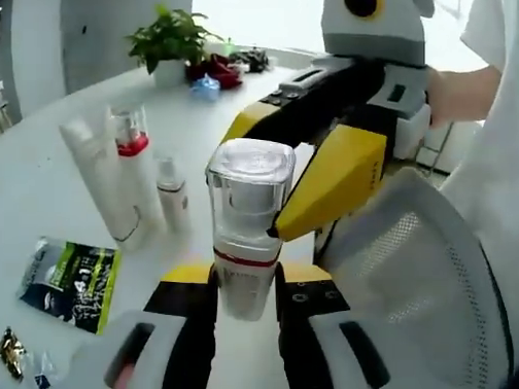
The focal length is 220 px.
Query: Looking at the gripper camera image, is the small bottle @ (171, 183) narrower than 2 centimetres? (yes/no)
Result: No
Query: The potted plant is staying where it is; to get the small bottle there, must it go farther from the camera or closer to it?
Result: Farther
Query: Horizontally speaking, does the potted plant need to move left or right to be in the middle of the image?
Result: Right
